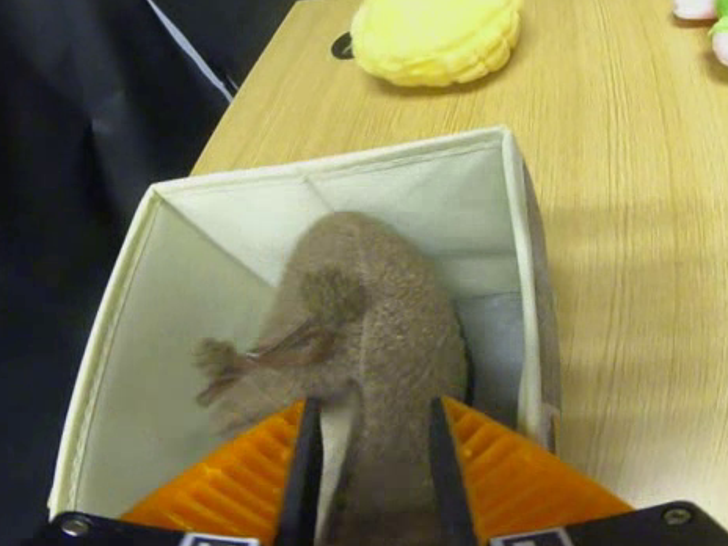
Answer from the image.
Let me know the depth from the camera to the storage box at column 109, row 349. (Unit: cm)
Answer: The depth is 22.4 cm.
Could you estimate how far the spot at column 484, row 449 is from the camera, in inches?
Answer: About 4.6 in.
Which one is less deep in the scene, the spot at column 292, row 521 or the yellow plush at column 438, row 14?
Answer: the spot at column 292, row 521
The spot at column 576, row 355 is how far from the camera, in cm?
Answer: The spot at column 576, row 355 sits about 29.8 cm away.
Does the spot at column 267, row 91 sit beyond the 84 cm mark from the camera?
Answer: no
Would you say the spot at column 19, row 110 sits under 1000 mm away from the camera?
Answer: yes
